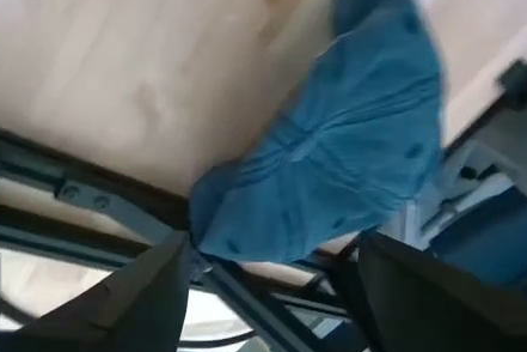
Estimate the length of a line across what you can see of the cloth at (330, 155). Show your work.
Physical size ~ 15.0 cm
Opposite edges: (256, 260), (424, 24)
Size in pixels = sqrt((424 - 256)**2 + (260 - 24)**2) = 290 px
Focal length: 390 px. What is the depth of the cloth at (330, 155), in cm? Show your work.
Depth = focal length * physical size / size in pixels = 390 * 15.0 / 290 = 20.2 cm
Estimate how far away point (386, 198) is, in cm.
23.0
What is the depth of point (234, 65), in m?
0.25
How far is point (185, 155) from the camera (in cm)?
28.3
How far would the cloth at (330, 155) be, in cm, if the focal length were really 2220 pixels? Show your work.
Depth = focal length * physical size / size in pixels = 2220 * 15.0 / 290 = 114.8 cm
